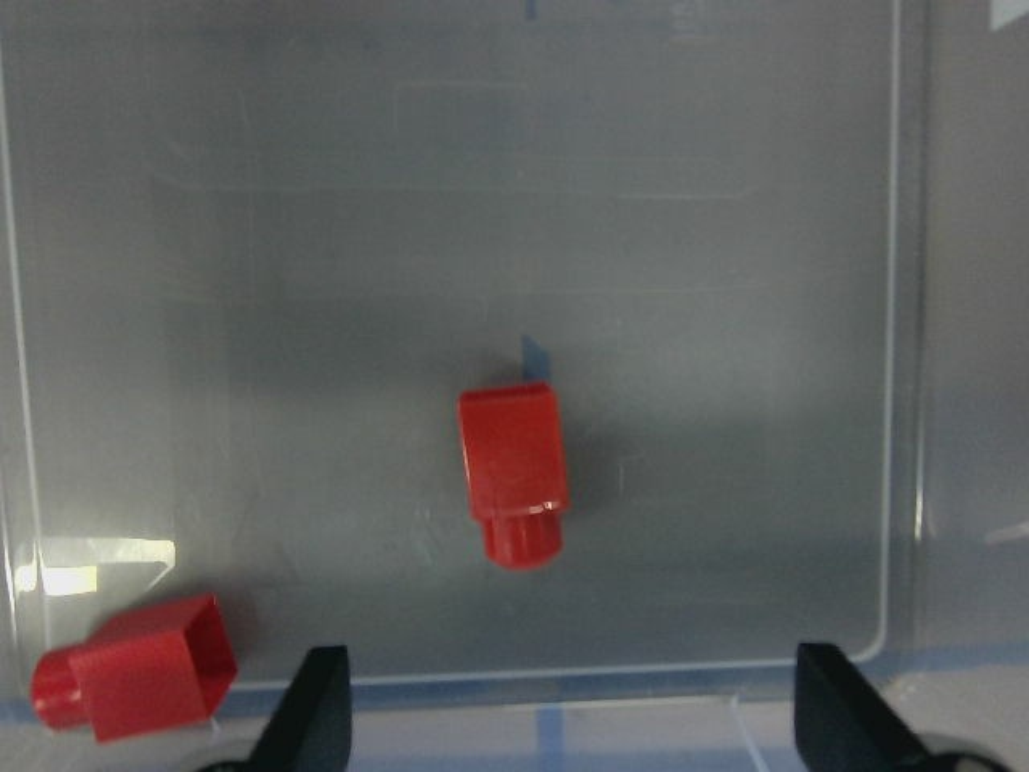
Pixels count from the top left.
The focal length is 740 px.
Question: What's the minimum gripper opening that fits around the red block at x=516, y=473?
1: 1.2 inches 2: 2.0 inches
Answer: 1

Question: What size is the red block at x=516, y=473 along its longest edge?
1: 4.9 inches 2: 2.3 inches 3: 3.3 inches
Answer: 2

